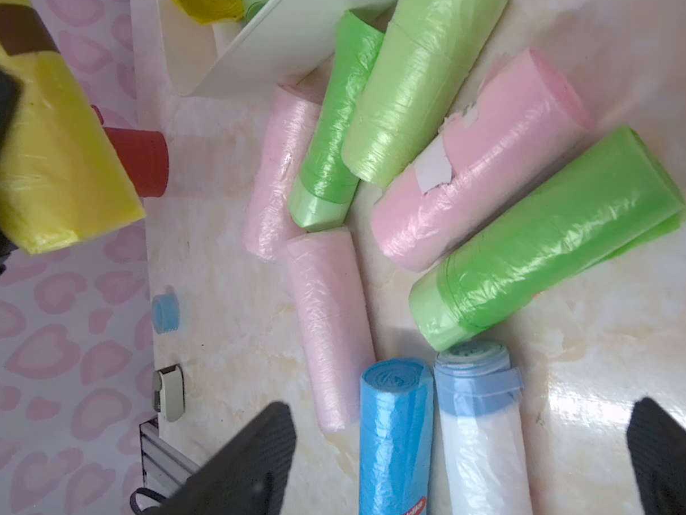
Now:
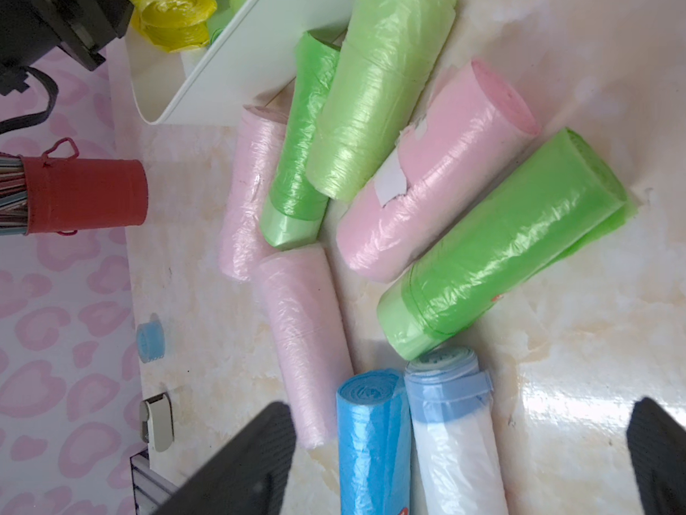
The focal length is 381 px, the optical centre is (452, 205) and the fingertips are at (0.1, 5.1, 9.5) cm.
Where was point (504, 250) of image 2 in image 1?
[552, 247]
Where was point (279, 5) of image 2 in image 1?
out of view
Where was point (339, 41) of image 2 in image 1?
[382, 22]
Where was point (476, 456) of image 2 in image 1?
[504, 452]
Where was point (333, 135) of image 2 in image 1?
[373, 118]
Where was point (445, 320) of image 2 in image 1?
[482, 314]
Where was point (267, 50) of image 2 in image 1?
[309, 25]
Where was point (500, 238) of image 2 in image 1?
[549, 234]
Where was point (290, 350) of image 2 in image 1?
[315, 332]
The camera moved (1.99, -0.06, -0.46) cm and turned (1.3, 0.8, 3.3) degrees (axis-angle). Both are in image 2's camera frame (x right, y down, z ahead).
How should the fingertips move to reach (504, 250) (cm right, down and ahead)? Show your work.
Match in image 1: (552, 247)
Lens distortion: small
Corrected for the turn = (552, 247) rotated by (-1.3, -0.8, -3.3) degrees = (549, 250)
Shift in x = 549 − 504 = 45 px
Pixels from centre = 549 − 452 = 97 px
Depth = (focal length × move right − pixels from centre × move ahead) / shift = (381 × 1.99 − 97 × (-0.46)) / 45 = (758.19 − (-44.62)) / 45 = 802.81 / 45 = 17.8 cm
Right of the camera = (x − centre x) × depth / focal length = (504 − 452) × 17.8 / 381 = 2.4 cm
Down from the camera = (y − centre y) × depth / focal length = (250 − 205) × 17.8 / 381 = 2.1 cm
From the fingertips = (right, down, depth) − fingertips = (2.4, 2.1, 17.8) − (0.1, 5.1, 9.5) = (2.3, -3.0, 8.3) cm
Is that point where the fingertips would close? no
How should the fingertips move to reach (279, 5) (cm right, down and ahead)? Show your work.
Match in image 1: out of view, so can't triangulate
Depth by eye ≈ 22.8 cm
Right of the camera ≈ -10.4 cm
Down from the camera ≈ -11.2 cm
From the fingertips = (right, down, depth) − fingertips = (-10.4, -11.2, 22.8) − (0.1, 5.1, 9.5) = (-10.5, -16.3, 13.3) cm
Is that point where the fingertips would close? no
